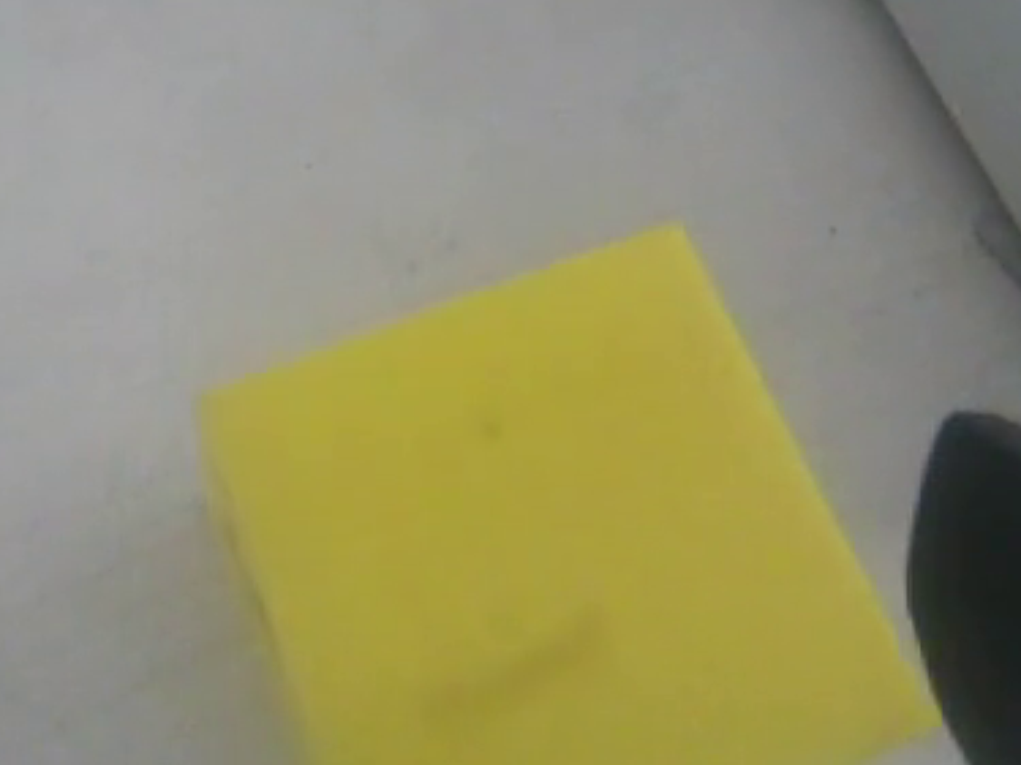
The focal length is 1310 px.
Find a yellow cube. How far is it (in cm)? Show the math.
Position in the image: (578, 630)
Edge pixels: (288, 693), (814, 492)
Size in the image = √((814 − 288)² + (693 − 492)²) = 563 px
Real size ≈ 6.0 cm
Distance from the camera = focal length × real size / size in the image = 1310 × 6.0 / 563 = 14.0 cm
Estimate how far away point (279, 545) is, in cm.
13.5
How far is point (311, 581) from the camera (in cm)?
13.4
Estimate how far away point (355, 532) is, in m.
0.136
